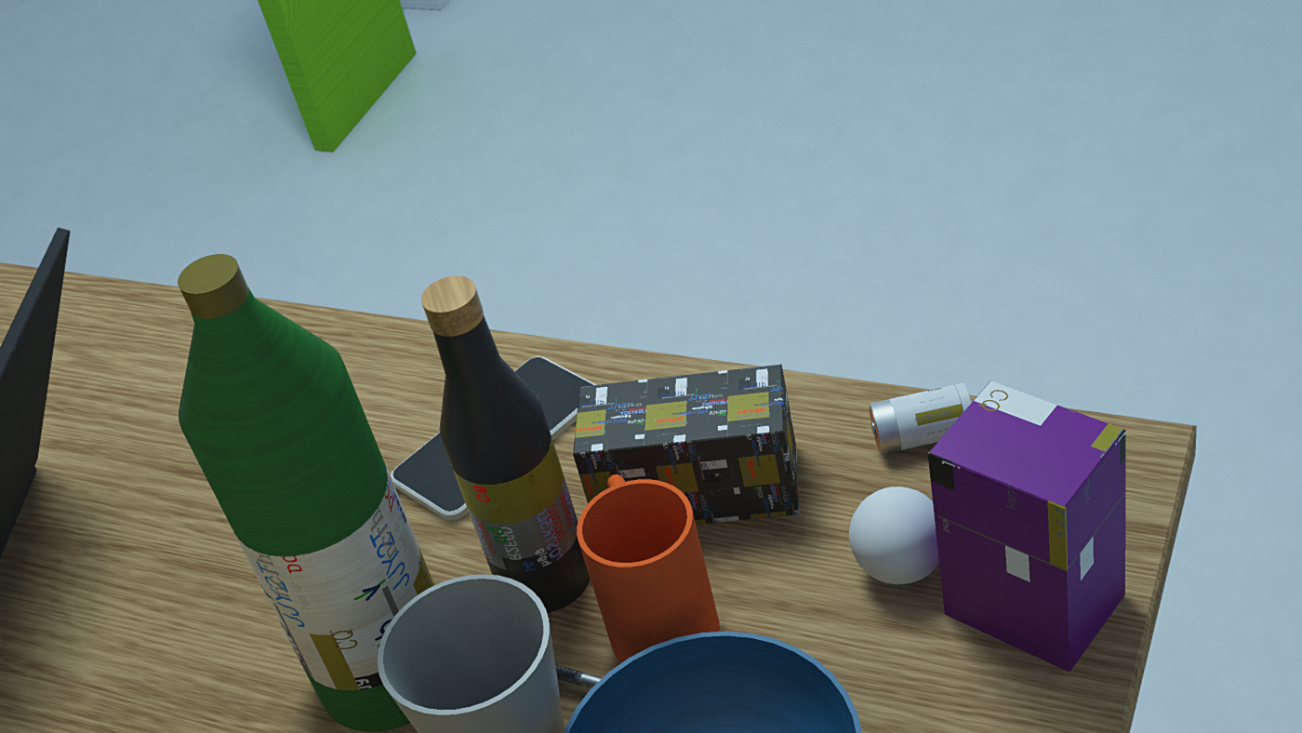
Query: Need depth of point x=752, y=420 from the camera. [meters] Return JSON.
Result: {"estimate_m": 1.017}
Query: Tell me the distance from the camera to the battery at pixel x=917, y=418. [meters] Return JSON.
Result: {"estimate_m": 1.057}
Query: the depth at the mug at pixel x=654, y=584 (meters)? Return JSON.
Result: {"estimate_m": 0.927}
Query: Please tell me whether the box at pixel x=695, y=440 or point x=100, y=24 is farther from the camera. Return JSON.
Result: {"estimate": "point x=100, y=24"}
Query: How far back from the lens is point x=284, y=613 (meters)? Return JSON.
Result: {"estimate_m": 0.930}
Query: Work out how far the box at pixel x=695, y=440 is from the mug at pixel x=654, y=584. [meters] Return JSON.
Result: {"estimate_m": 0.117}
